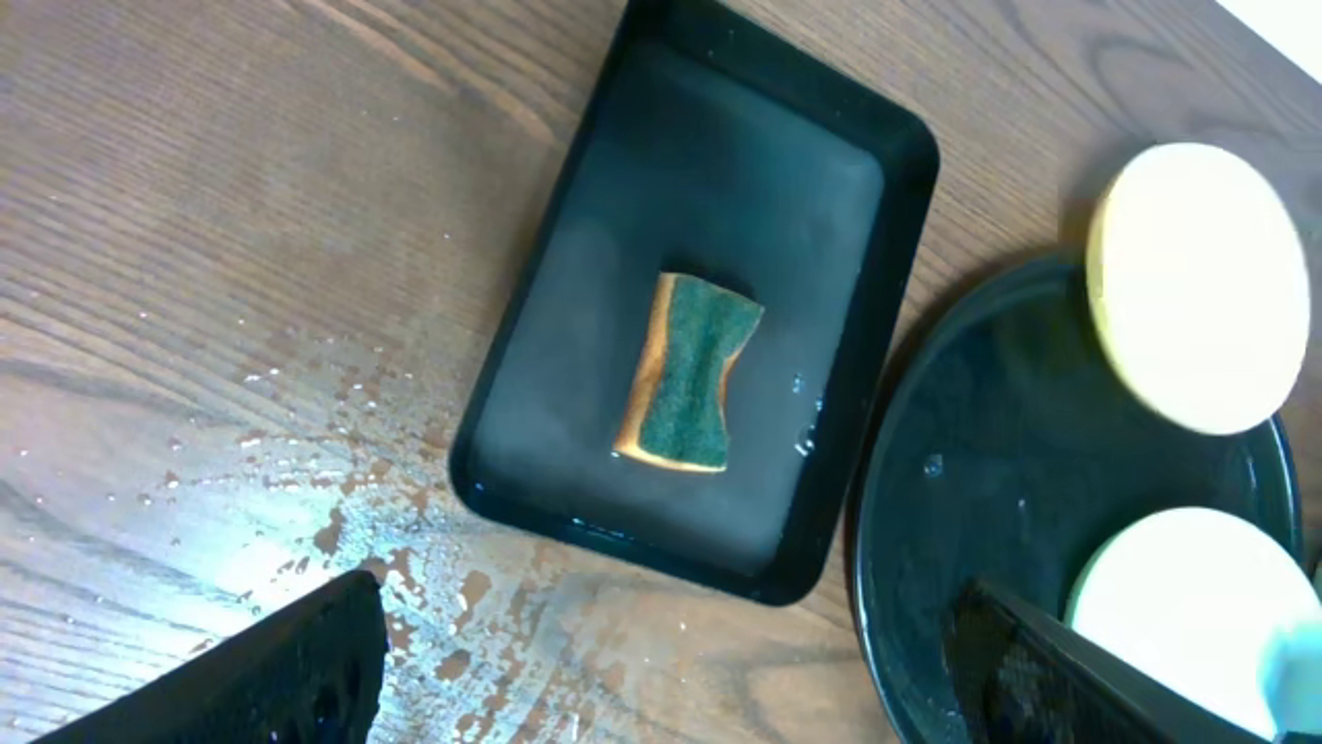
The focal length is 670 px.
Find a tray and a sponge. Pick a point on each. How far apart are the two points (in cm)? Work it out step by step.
Tray: pixel (750, 172), depth ≈ 37.1 cm
Sponge: pixel (672, 437), depth ≈ 31.9 cm
Offset in the image plane ≈ 14.8 cm
Depth offset = 37.1 - 31.9 = 5.2 cm
Total distance = √(offset in the image plane² + depth offset²) = √(14.8² + 5.2²) = 15.7 cm
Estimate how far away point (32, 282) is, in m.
0.272
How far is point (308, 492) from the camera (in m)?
0.299
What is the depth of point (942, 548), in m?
0.395
